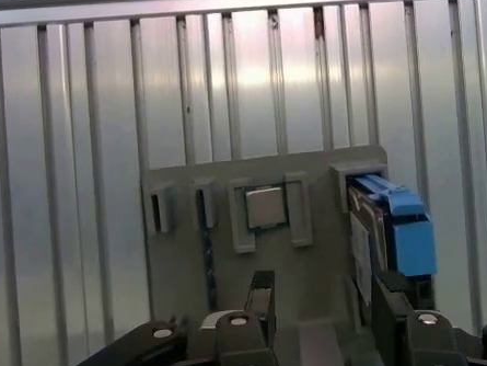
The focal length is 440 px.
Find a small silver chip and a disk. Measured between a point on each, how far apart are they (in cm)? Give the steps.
Small silver chip: at (267, 207), depth ≈ 35.8 cm
Disk: at (385, 232), depth ≈ 22.1 cm
Offset across the image ≈ 7.1 cm
Depth offset = 35.8 - 22.1 = 13.7 cm
Distance = √(offset across the image² + depth offset²) = √(7.1² + 13.7²) = 15.4 cm
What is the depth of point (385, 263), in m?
0.225
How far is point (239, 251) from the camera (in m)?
0.354
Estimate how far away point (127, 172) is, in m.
0.372
